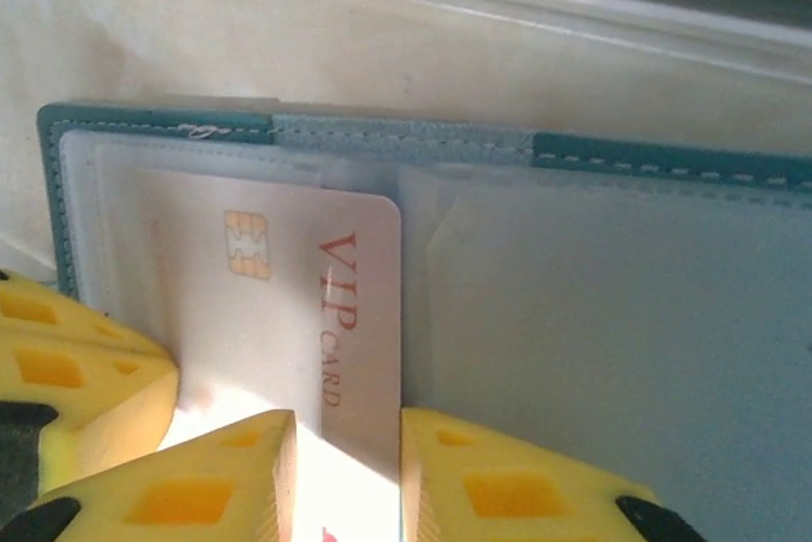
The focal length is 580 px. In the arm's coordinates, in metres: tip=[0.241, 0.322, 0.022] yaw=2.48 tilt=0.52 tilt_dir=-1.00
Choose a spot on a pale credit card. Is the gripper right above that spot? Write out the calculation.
Pale credit card: pixel (278, 275)
Where the gripper would land: (358, 424)
Error right in the picture ≈ -0.016 m
Error up in the picture ≈ 0.024 m
Picture right, in the arm's axes = (cos(yaw), sin(yaw)) = (cos(2.48), sin(2.48)) = (-0.789, 0.614)
Picture up, in the arm's axes = (-sin(yaw), cos(yaw)) = (-0.614, -0.789)
Move = error right * picture right + error up * picture up = -0.016 * (-0.789, 0.614) + 0.024 * (-0.614, -0.789) = (-0.002, -0.029) m
Goal = tip + move = (0.241, 0.322) + (-0.002, -0.029) = (0.239, 0.293) m
Distance to move = sqrt((-0.002)^2 + (-0.029)^2) = 0.029 m
Lined up (within 0.02 m)? 0.029 >= 0.02, so no
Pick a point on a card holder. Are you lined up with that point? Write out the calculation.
Card holder: pixel (609, 300)
Where the gripper would land: (358, 424)
Error right in the picture ≈ 0.034 m
Error up in the picture ≈ 0.028 m
Picture right, in the arm's axes = (cos(yaw), sin(yaw)) = (cos(2.48), sin(2.48)) = (-0.789, 0.614)
Picture up, in the arm's axes = (-sin(yaw), cos(yaw)) = (-0.614, -0.789)
Move = error right * picture right + error up * picture up = 0.034 * (-0.789, 0.614) + 0.028 * (-0.614, -0.789) = (-0.044, -0.001) m
Goal = tip + move = (0.241, 0.322) + (-0.044, -0.001) = (0.197, 0.321) m
Distance to move = sqrt((-0.044)^2 + (-0.001)^2) = 0.044 m
Lined up (within 0.02 m)? 0.044 >= 0.02, so no
